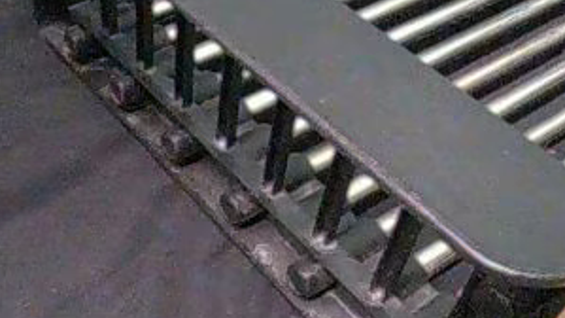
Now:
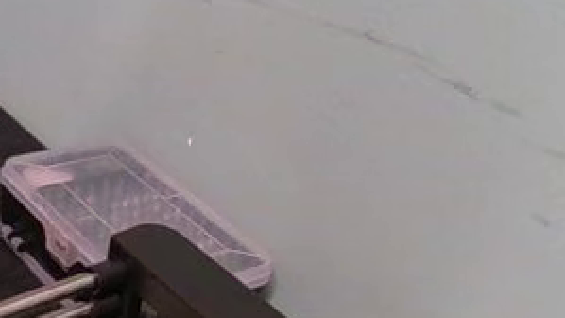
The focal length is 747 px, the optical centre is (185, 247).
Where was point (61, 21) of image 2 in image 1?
out of view
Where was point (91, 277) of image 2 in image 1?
out of view
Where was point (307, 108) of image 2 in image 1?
out of view
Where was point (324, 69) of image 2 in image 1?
out of view
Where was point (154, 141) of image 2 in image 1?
out of view
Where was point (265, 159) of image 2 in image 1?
out of view
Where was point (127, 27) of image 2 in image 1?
out of view
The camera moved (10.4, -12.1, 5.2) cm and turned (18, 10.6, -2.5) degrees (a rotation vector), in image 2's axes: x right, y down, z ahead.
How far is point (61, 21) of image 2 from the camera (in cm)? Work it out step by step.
In image 1: out of view, so can't triangulate
Estimated depth: about 53.2 cm
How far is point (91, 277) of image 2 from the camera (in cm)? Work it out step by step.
In image 1: out of view, so can't triangulate
Estimated depth: about 32.1 cm
